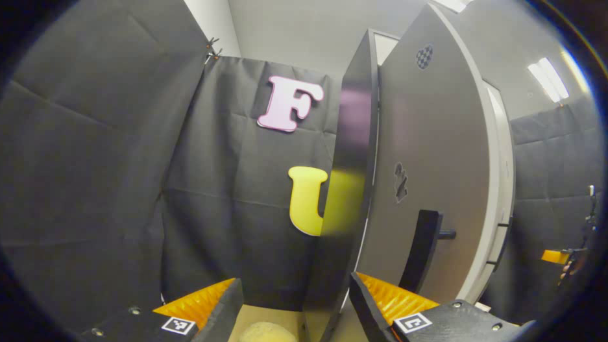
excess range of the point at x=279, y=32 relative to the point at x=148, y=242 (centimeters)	137.8
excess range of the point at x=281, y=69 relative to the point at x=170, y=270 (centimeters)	38.8
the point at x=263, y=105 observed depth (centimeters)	91.4
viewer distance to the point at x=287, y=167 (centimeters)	86.6
